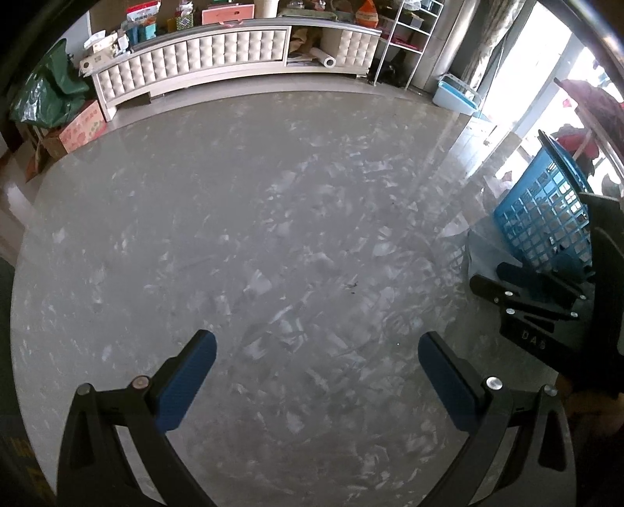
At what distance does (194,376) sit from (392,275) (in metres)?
0.149

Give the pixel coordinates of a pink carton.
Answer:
(84,126)

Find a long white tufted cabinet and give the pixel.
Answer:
[234, 58]

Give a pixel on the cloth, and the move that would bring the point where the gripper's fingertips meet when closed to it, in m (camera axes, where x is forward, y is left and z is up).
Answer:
(477, 249), offset (0.074, -0.167, 0.046)

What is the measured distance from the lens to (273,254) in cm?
16.7

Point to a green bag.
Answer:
(43, 94)

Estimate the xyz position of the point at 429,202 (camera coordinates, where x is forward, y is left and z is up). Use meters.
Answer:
(0.220, -0.116, 0.060)

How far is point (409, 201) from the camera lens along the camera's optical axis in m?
0.214

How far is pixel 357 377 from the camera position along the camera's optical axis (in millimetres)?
140

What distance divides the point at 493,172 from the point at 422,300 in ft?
0.986

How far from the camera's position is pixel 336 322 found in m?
0.154

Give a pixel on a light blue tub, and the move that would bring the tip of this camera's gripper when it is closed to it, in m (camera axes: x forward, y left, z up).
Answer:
(456, 94), offset (1.072, -1.035, 1.259)

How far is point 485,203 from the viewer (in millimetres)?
246

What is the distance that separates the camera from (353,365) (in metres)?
0.144

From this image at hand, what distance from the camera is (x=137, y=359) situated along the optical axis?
118mm

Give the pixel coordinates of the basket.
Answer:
(546, 217)

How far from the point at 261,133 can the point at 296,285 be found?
0.554 ft

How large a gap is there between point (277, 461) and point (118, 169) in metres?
0.297

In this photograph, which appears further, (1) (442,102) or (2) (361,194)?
(1) (442,102)

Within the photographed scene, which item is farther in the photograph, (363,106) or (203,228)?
(363,106)

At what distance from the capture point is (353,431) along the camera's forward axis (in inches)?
4.89

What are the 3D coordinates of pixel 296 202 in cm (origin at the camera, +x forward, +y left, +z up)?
(19.0, 1.5, 4.7)
